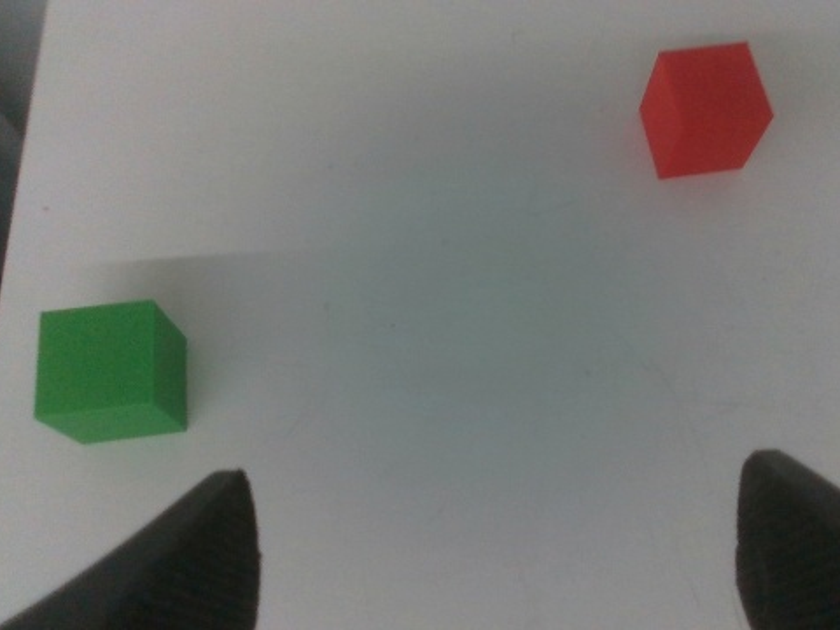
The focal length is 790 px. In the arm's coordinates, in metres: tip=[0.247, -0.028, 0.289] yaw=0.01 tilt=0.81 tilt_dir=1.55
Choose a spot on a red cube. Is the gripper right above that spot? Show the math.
Red cube: at (707, 114)
Where the gripper would land: (486, 625)
Gap right in the image ≈ 0.123 m
Gap up in the image ≈ 0.242 m
Image right, in the arm's axes = (cos(yaw), sin(yaw)) = (cos(0.01), sin(0.01)) = (1.000, 0.010)
Image up, in the arm's axes = (-sin(yaw), cos(yaw)) = (-0.010, 1.000)
Move = gap right × image right + gap up × image up = 0.123 × (1.000, 0.010) + 0.242 × (-0.010, 1.000) = (0.121, 0.243) m
New position = tip + move = (0.247, -0.028) + (0.121, 0.243) = (0.368, 0.215) m
Length of the move = √(0.121² + 0.243²) = 0.271 m
Lined up (within 0.02 m)? 0.271 ≥ 0.02, so no
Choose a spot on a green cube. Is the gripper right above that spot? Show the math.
Green cube: at (112, 387)
Where the gripper would land: (486, 625)
Gap right in the image ≈ -0.158 m
Gap up in the image ≈ 0.098 m
Image right, in the arm's axes = (cos(yaw), sin(yaw)) = (cos(0.01), sin(0.01)) = (1.000, 0.010)
Image up, in the arm's axes = (-sin(yaw), cos(yaw)) = (-0.010, 1.000)
Move = gap right × image right + gap up × image up = -0.158 × (1.000, 0.010) + 0.098 × (-0.010, 1.000) = (-0.159, 0.096) m
New position = tip + move = (0.247, -0.028) + (-0.159, 0.096) = (0.088, 0.068) m
Length of the move = √((-0.159)² + 0.096²) = 0.186 m
Lined up (within 0.02 m)? 0.186 ≥ 0.02, so no
